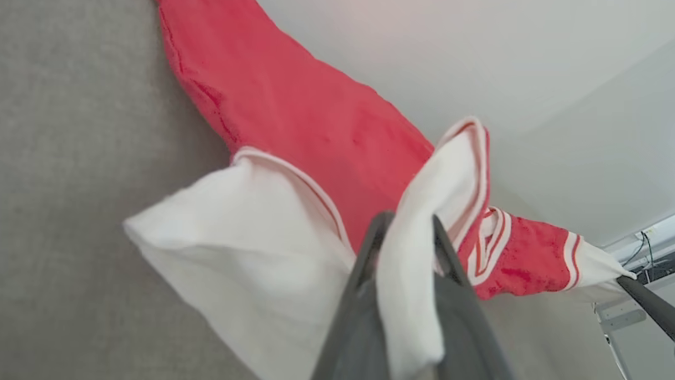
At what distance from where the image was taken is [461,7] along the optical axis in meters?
0.483

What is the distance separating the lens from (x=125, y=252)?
189mm

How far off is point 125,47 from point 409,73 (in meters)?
0.387

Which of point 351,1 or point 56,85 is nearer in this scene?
point 56,85

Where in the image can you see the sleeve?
(250, 266)

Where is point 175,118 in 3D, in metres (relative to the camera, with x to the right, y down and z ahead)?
(-0.087, -0.039, 0.239)

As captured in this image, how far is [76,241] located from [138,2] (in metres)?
0.167

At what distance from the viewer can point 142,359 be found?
6.84 inches

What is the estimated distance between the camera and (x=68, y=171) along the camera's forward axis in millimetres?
192

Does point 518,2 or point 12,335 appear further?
point 518,2

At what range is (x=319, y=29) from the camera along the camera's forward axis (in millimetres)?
488

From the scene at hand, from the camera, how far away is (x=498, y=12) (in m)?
0.492

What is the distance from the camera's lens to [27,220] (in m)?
0.174

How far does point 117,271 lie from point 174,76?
0.123 metres

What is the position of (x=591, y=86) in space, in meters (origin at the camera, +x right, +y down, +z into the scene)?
(0.405, -0.165, 0.599)

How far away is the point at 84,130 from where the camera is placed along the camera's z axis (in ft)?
0.676

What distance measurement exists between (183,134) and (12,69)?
76mm

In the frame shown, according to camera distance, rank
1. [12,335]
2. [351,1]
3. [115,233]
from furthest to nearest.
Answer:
[351,1]
[115,233]
[12,335]
